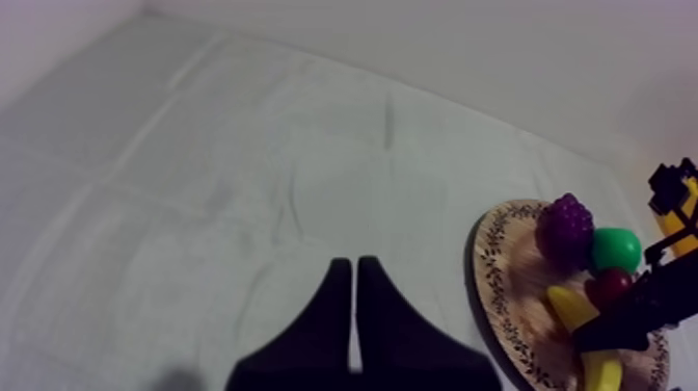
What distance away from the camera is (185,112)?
0.455 m

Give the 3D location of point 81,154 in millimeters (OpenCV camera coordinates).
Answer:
(-295, -49, 370)

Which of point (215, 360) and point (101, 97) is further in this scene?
point (101, 97)

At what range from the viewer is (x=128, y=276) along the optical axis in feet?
0.965

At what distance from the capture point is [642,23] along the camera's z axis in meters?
0.500

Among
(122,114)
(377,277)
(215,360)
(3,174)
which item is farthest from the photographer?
(122,114)

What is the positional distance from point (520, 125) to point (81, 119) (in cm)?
69.2

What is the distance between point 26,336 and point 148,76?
38.2 cm

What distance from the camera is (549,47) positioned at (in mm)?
571

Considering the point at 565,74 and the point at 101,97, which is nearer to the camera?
the point at 101,97

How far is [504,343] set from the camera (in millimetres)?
317

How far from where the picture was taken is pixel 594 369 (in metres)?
0.292

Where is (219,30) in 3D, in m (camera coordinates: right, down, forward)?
(-0.220, -0.287, 0.618)

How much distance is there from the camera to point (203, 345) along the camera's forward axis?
0.271 meters

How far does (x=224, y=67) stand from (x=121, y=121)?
7.28 inches

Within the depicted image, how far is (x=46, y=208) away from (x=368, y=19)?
1.723 ft

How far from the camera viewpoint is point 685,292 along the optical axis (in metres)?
0.224

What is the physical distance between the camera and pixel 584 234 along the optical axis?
39.3 cm

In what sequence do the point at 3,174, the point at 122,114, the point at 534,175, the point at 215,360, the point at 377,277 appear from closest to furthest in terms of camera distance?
1. the point at 377,277
2. the point at 215,360
3. the point at 3,174
4. the point at 122,114
5. the point at 534,175

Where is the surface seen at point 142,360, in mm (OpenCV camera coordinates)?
(-151, 118, 249)

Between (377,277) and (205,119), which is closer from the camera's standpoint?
(377,277)

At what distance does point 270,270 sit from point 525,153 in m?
0.473

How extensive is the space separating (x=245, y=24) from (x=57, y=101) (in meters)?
0.337
